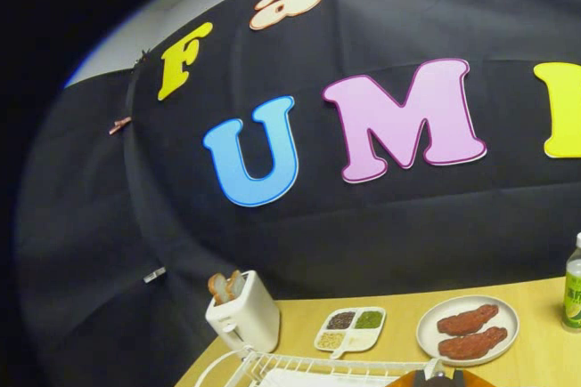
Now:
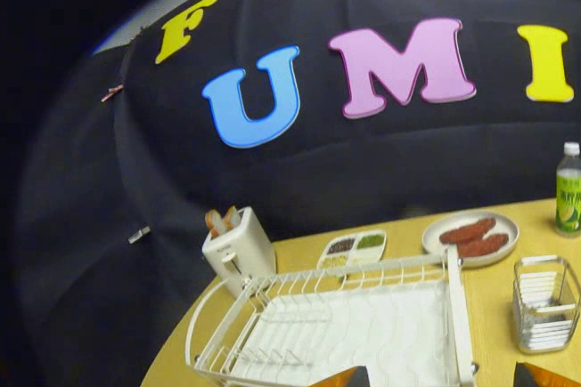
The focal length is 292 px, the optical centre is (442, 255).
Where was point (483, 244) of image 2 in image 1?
[479, 338]
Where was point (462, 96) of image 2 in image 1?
[470, 157]
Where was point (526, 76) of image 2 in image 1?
[544, 128]
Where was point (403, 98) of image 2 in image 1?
[405, 160]
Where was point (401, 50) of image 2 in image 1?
[401, 102]
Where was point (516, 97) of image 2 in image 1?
[533, 153]
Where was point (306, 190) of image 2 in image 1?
[311, 254]
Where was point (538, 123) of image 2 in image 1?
[557, 185]
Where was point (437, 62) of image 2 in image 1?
[442, 116]
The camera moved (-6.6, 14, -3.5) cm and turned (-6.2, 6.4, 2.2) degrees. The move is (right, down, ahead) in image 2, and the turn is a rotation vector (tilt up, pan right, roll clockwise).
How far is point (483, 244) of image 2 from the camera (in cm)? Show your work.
Same point in image 1: (479, 338)
Lens distortion: too large to triangulate
Depth ≈ 55.2 cm
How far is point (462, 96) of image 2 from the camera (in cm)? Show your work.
Same point in image 1: (470, 157)
Lens distortion: too large to triangulate
Depth ≈ 63.7 cm
